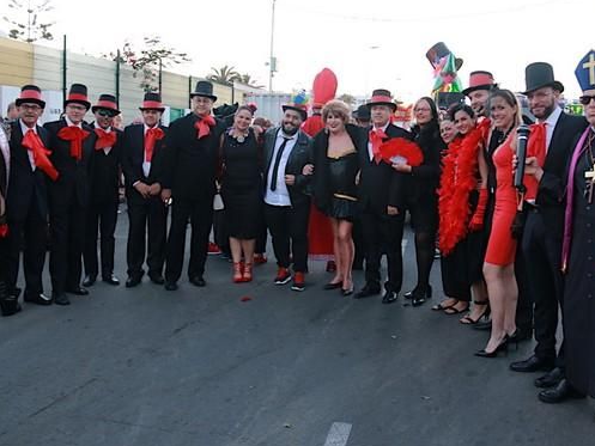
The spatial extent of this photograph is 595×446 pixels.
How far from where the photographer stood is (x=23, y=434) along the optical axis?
3653mm

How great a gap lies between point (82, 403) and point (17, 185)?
270cm

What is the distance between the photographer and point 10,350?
5024 millimetres

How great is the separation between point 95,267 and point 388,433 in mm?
4408

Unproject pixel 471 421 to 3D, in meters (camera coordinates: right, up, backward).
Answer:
(1.01, -1.15, -3.95)

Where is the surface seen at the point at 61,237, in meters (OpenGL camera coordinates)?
(-2.28, -0.14, -6.51)

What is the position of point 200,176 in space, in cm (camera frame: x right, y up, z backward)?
(-102, 49, -710)

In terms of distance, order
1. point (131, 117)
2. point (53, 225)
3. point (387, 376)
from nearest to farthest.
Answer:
point (387, 376) < point (53, 225) < point (131, 117)

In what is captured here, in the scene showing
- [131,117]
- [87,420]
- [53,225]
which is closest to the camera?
[87,420]

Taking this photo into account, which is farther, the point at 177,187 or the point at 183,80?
the point at 183,80

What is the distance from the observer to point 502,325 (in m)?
5.14

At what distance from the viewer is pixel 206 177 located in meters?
7.16

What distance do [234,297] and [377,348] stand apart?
2.00 metres

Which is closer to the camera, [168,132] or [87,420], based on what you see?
[87,420]

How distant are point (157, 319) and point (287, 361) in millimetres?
1543

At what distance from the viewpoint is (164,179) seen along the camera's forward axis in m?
7.08

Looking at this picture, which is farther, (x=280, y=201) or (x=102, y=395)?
(x=280, y=201)

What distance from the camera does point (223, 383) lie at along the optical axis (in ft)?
14.7

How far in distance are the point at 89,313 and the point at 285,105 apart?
2.93 metres

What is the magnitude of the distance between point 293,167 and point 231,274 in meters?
1.61

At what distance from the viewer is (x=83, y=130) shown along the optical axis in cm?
662

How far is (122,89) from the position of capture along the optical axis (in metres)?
21.0

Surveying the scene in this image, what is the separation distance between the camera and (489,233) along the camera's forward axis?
18.0ft
